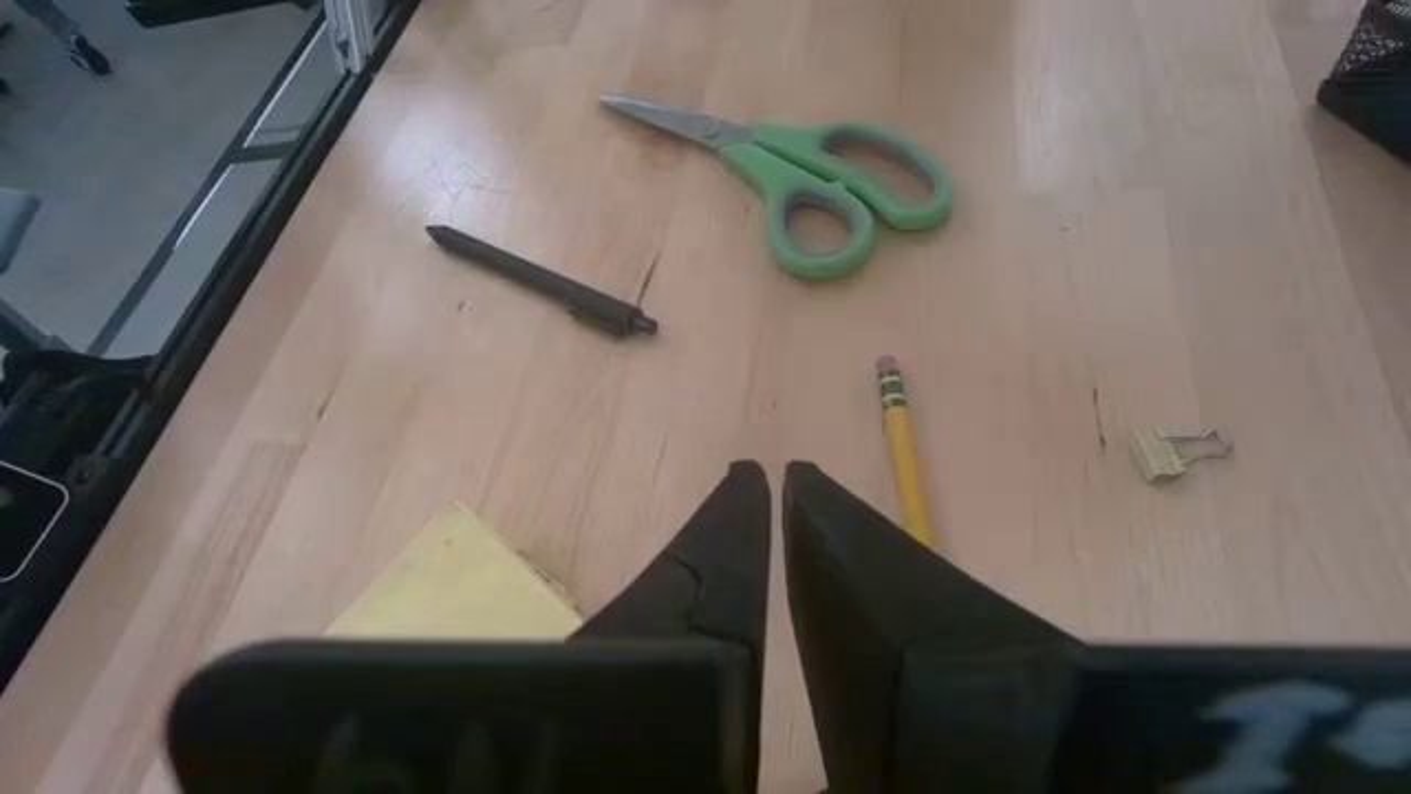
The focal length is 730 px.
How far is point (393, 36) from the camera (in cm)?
48.7
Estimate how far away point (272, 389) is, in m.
0.333
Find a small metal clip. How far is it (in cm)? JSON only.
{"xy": [1162, 451], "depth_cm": 21.1}
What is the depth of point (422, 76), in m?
0.447
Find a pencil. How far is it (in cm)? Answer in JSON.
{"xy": [889, 371], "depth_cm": 24.6}
